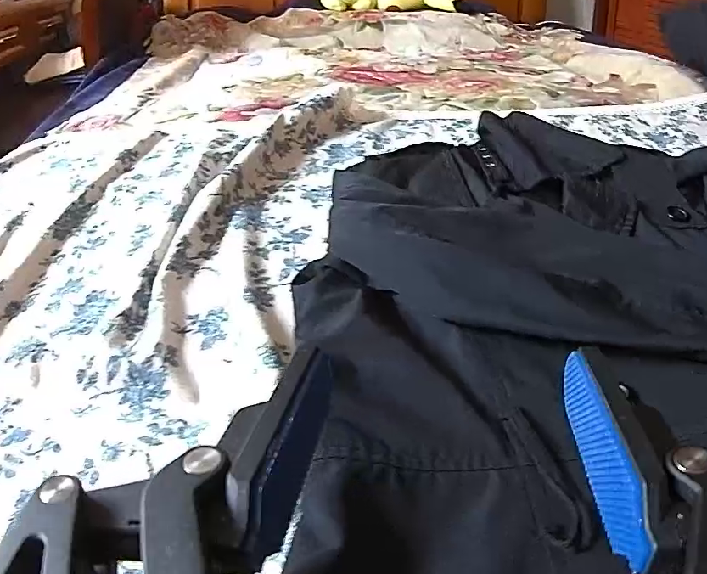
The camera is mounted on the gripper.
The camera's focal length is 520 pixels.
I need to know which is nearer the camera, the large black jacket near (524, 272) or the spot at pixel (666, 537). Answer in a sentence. The spot at pixel (666, 537) is closer to the camera.
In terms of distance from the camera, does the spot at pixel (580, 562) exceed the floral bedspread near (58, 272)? no
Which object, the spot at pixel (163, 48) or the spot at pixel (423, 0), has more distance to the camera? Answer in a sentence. The spot at pixel (423, 0) lies farther out.
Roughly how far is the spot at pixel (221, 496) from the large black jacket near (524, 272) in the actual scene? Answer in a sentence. They're about 27.0 cm apart.
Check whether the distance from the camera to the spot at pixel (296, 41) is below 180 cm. yes
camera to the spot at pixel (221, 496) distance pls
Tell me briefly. 7.9 cm from the camera.
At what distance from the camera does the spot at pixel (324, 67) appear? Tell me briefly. Maybe 109.6 cm.
